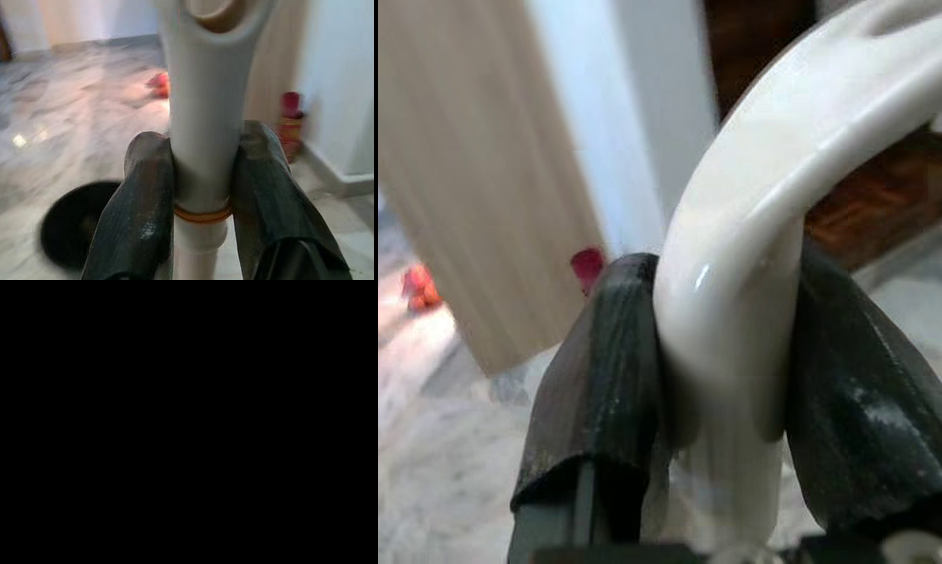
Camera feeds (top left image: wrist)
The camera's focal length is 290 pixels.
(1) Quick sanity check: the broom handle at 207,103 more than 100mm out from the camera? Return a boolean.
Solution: false
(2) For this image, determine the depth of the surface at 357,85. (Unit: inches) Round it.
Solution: 36in
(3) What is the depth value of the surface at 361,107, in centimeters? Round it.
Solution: 91cm
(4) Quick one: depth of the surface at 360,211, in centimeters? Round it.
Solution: 103cm
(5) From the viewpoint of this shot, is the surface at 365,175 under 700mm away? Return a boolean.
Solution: false
